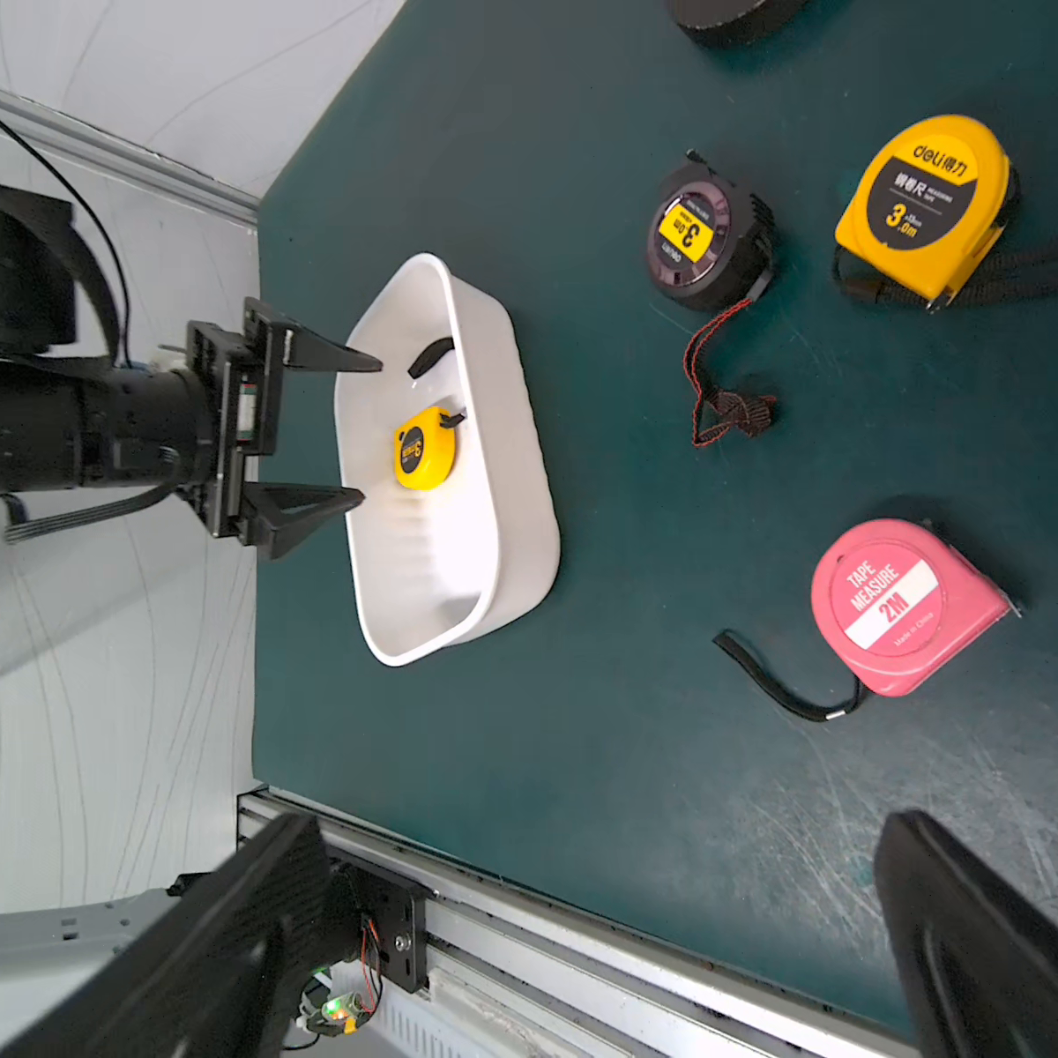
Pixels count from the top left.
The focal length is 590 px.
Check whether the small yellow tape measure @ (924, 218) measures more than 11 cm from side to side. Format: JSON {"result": false}
